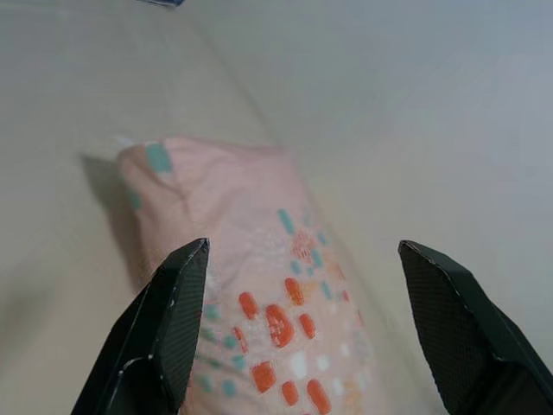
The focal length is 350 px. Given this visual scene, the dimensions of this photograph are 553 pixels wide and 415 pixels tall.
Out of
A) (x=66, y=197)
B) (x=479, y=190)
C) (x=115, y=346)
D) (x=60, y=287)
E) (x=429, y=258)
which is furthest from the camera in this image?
(x=479, y=190)

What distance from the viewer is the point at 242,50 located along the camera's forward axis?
944 mm

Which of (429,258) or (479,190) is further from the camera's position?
(479,190)

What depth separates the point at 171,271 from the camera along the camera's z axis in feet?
0.280

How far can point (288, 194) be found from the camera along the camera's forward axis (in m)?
0.517

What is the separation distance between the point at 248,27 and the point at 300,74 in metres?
0.184

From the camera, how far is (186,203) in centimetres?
36.9

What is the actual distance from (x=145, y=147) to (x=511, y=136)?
813mm

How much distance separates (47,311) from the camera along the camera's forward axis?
334 mm

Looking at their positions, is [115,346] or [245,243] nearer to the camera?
[115,346]

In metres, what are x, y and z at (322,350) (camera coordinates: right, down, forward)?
(0.057, 0.176, 0.424)

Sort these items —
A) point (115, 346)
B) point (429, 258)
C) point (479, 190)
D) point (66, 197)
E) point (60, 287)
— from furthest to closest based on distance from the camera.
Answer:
1. point (479, 190)
2. point (66, 197)
3. point (60, 287)
4. point (429, 258)
5. point (115, 346)

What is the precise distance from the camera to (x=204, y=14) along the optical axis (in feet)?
3.110

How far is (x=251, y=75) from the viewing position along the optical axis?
95.8cm

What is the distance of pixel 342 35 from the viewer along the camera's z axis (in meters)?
0.847

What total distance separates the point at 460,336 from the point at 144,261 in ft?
1.383

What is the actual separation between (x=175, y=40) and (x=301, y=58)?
31.1 centimetres

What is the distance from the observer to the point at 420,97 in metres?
0.838

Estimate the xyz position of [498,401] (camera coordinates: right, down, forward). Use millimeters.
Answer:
(43, 38, 68)

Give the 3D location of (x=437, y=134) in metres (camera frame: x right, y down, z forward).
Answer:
(0.392, -0.169, 0.852)

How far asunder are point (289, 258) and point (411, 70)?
2.020 ft

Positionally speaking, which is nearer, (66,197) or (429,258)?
(429,258)
